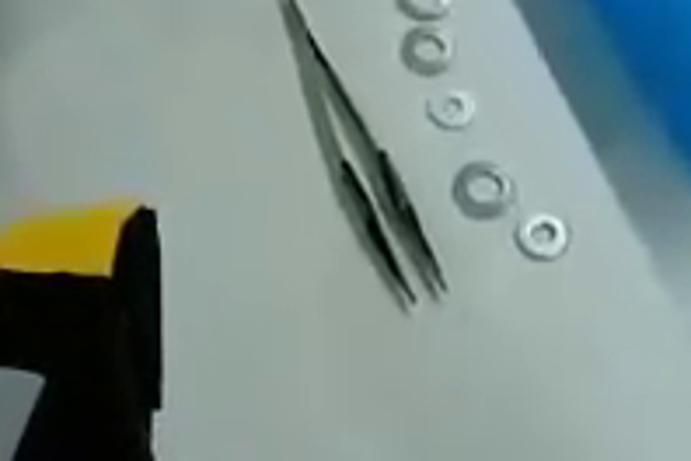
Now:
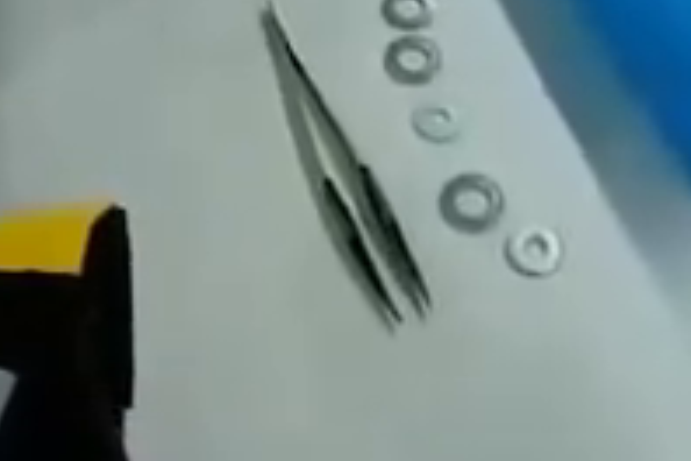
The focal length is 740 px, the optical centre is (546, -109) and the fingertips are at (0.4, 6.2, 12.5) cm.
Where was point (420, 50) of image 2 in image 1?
[435, 41]
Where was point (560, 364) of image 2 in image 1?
[563, 351]
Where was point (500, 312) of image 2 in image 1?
[509, 296]
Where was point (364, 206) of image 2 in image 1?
[380, 189]
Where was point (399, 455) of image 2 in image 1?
[410, 433]
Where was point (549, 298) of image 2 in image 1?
[556, 284]
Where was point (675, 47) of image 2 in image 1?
[682, 46]
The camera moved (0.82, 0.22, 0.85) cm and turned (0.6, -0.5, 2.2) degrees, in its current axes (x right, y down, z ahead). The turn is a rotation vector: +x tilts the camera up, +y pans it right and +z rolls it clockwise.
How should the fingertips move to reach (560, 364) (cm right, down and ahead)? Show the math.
Match in image 1: (563, 351)
Lens distortion: too large to triangulate
Estimated depth ≈ 16.9 cm
Right of the camera ≈ 0.4 cm
Down from the camera ≈ 12.7 cm
Offset = (right, down, depth) − fingertips = (0.4, 12.7, 16.9) − (0.4, 6.2, 12.5) = (0.0, 6.5, 4.4) cm
If I closed now, would that point be between the fingertips? no
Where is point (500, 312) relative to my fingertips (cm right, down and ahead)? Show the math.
Match in image 1: (509, 296)
Lens distortion: too large to triangulate
Estimated depth ≈ 17.9 cm
Right of the camera ≈ -1.3 cm
Down from the camera ≈ 11.5 cm
Offset = (right, down, depth) − fingertips = (-1.3, 11.5, 17.9) − (0.4, 6.2, 12.5) = (-1.7, 5.3, 5.4) cm
If I closed now, would that point be between the fingertips? no
